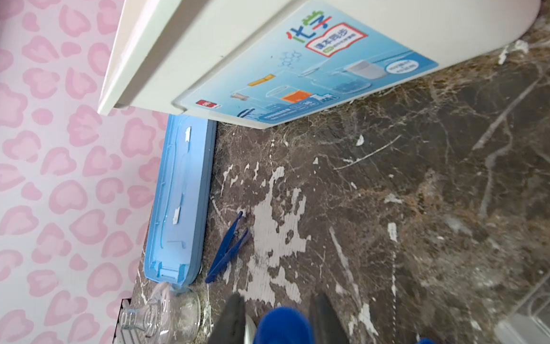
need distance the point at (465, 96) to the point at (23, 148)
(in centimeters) Around 79.6 centimeters
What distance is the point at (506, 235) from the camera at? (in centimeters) Around 16.3 centimeters
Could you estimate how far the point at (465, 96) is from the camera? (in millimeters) Around 186 millimeters
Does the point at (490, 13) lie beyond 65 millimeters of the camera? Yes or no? Yes
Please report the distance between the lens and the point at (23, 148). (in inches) Around 26.1 inches
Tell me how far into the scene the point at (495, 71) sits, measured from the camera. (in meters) Around 0.173 meters
